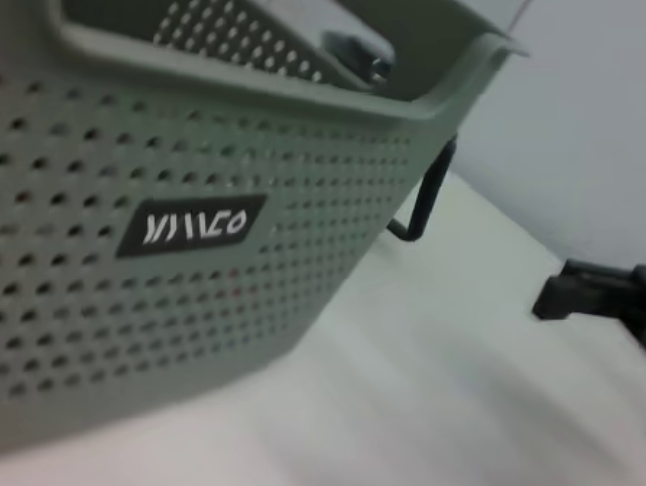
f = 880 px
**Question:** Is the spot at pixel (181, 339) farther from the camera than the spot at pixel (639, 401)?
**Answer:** no

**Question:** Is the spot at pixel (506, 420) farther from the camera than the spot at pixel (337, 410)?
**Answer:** yes

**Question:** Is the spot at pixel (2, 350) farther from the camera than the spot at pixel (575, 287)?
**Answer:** no

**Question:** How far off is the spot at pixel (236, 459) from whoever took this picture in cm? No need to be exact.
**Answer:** 37 cm

